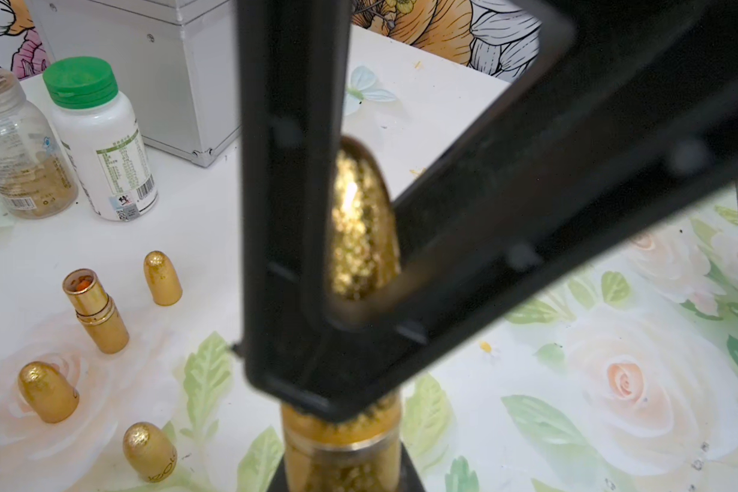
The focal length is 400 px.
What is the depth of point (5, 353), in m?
0.252
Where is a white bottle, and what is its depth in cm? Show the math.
Location: (106, 139)
Opposite edges: (69, 153), (136, 120)
Span in pixels = √((136 − 69)² + (153 − 120)²) = 75 px
Actual span ≈ 4.9 cm
Depth = focal length × actual span / span in pixels = 400 × 4.9 / 75 = 26.1 cm
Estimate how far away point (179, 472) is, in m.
0.219
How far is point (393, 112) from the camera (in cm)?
48.0
